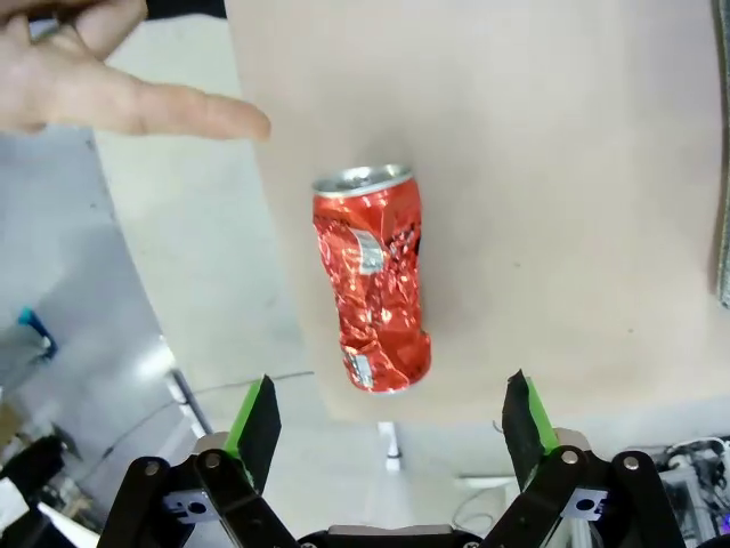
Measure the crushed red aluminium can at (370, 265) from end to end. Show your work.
True span ~ 12.5 cm
Edge pixels: (364, 167), (379, 392)
Span in the image = sqrt((379 - 364)**2 + (392 - 167)**2) = 225 px
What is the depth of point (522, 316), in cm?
24.6
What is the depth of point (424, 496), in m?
1.819
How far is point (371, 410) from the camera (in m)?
0.311
